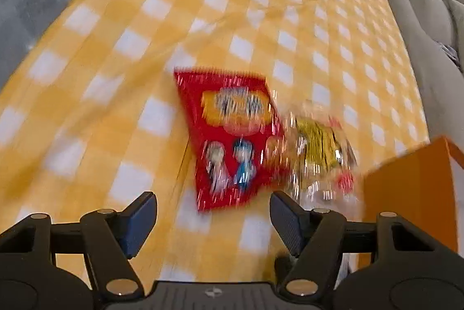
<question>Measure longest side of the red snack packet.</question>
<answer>Approximately 113 mm.</answer>
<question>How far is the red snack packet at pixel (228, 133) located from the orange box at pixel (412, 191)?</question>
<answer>Approximately 191 mm.</answer>
